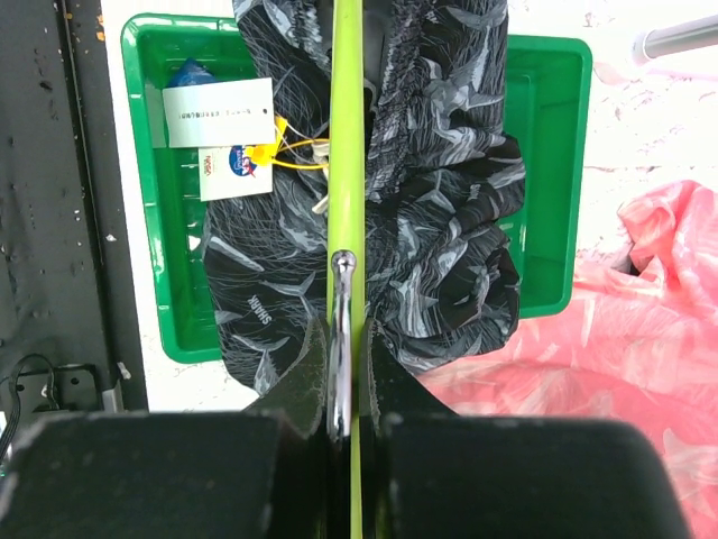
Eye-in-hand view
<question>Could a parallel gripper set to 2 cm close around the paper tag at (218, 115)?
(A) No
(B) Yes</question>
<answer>(A)</answer>
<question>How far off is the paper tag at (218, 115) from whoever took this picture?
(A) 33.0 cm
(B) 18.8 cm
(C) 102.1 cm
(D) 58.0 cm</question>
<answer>(A)</answer>
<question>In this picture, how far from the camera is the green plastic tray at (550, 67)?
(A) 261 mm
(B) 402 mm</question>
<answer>(B)</answer>
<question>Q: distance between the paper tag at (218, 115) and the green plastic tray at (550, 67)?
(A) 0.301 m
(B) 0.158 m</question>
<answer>(A)</answer>
